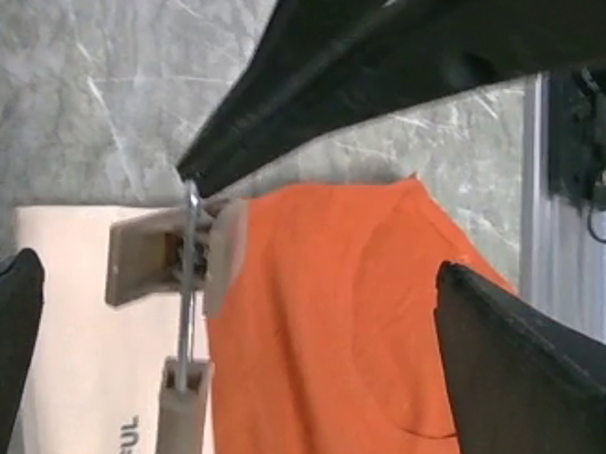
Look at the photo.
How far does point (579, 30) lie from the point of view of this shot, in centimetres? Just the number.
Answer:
10.2
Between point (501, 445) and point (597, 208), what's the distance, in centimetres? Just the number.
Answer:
38.9
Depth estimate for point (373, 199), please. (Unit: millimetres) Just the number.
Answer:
365
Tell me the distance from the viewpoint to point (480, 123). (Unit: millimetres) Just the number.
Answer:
424
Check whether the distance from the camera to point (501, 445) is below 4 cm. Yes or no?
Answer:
No.
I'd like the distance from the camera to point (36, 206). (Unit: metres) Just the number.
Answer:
0.274
